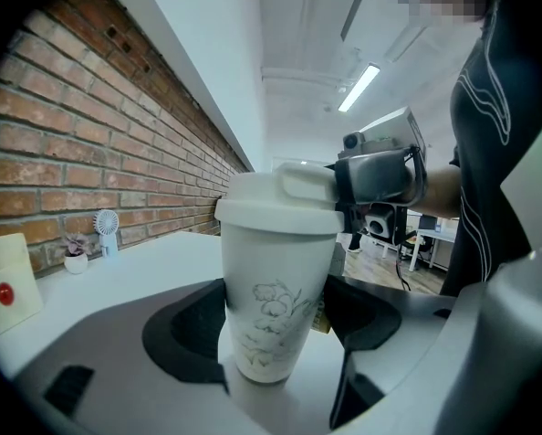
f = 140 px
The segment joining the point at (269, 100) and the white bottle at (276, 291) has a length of 11 ft.
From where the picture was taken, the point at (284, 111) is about 9 ft away.
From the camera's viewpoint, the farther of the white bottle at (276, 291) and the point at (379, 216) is the point at (379, 216).
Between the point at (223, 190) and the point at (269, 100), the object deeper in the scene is the point at (269, 100).
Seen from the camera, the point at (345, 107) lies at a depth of 6 ft.
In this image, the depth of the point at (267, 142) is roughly 10 ft.
